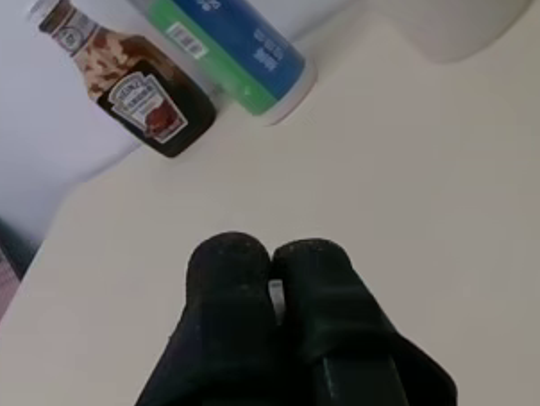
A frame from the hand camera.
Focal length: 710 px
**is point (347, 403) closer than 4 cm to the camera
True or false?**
false

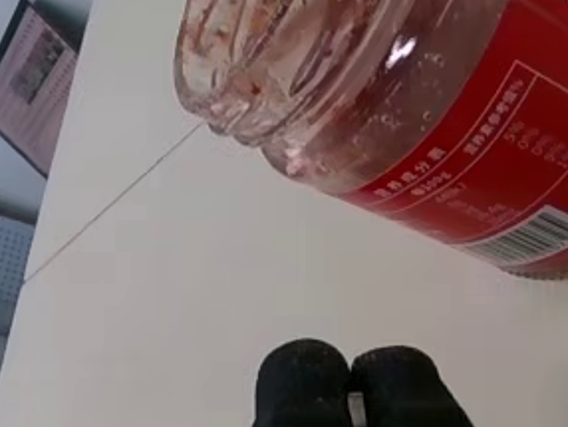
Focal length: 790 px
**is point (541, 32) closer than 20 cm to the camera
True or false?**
true

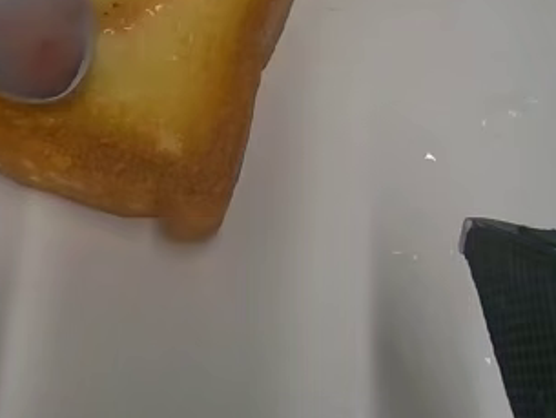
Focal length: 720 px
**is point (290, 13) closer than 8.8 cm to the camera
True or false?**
false

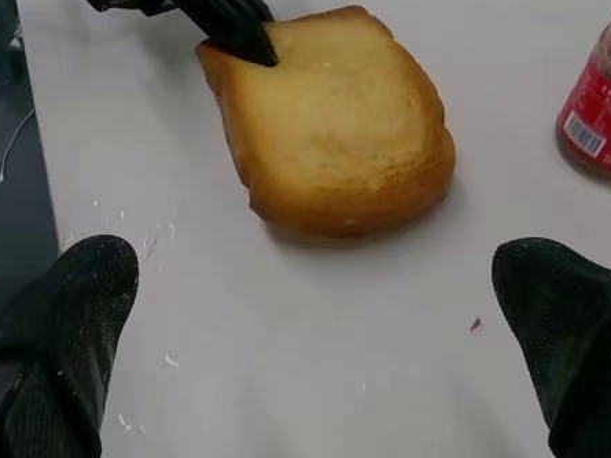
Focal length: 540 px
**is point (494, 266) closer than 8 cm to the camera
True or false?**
false

